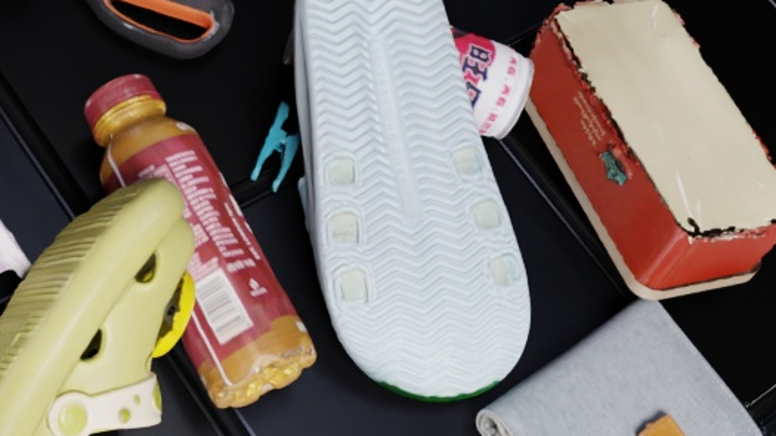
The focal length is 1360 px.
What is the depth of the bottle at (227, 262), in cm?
68.5
